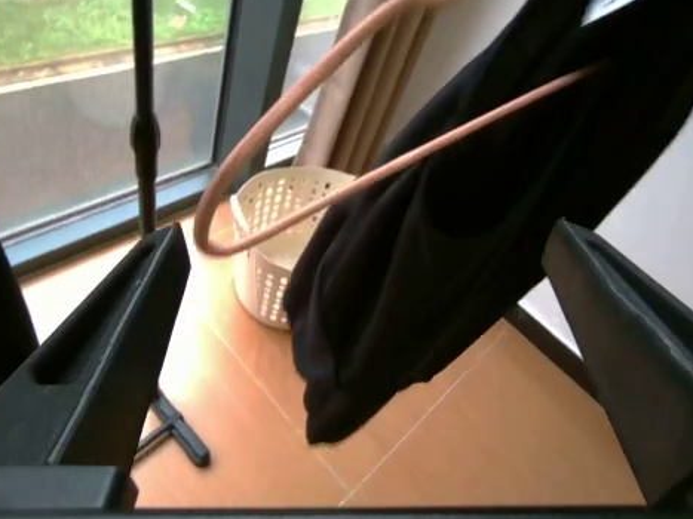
Operator: Given the spot at (661, 269) and the spot at (543, 301), return the one closer to the camera.
Robot: spot at (661, 269)
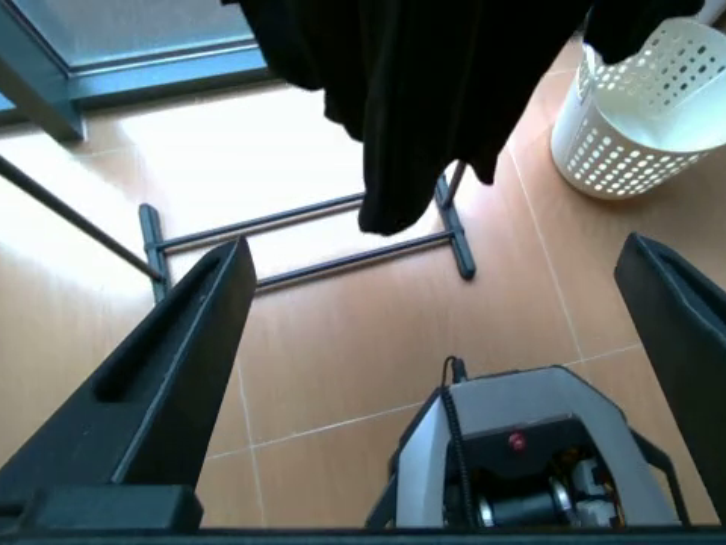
Operator: Given the spot at (711, 197) and the spot at (675, 43), return the one closer to the camera.
Robot: spot at (675, 43)
